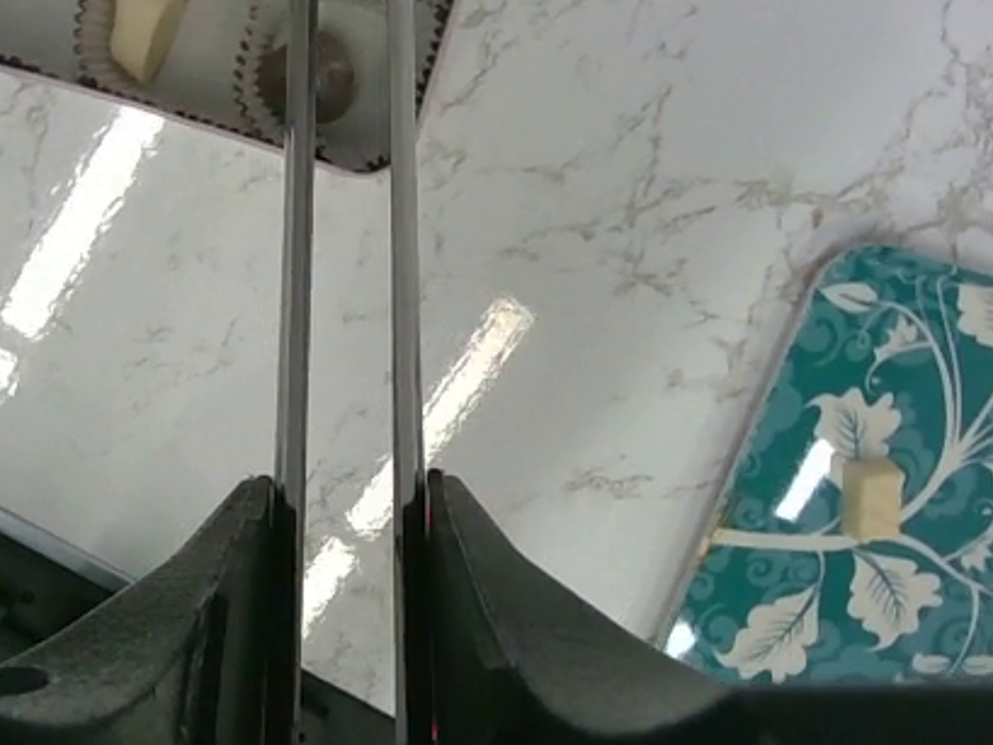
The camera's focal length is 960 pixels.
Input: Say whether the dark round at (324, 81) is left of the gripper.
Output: yep
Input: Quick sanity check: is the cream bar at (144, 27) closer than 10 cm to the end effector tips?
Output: nope
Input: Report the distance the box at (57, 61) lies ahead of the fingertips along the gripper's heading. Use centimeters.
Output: 20.6
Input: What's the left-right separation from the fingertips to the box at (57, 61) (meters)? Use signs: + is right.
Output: -0.100
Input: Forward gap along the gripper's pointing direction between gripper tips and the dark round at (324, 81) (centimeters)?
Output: 22.0
